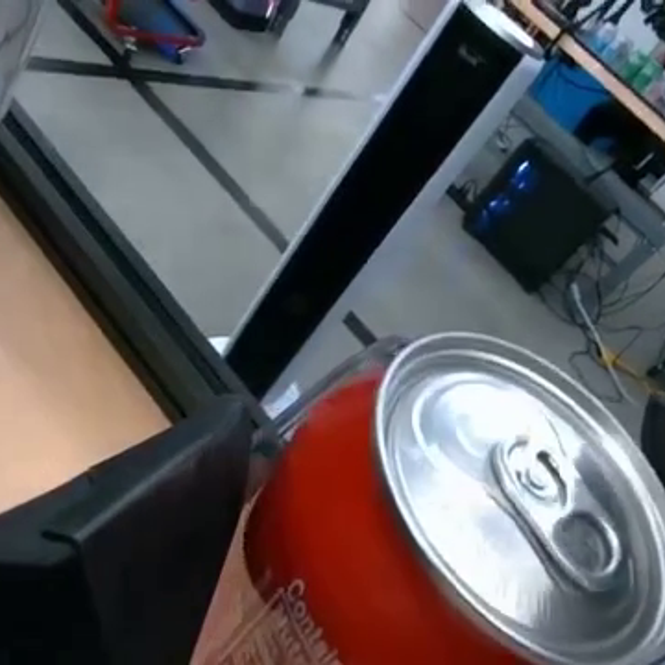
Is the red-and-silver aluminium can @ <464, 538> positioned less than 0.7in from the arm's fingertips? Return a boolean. false
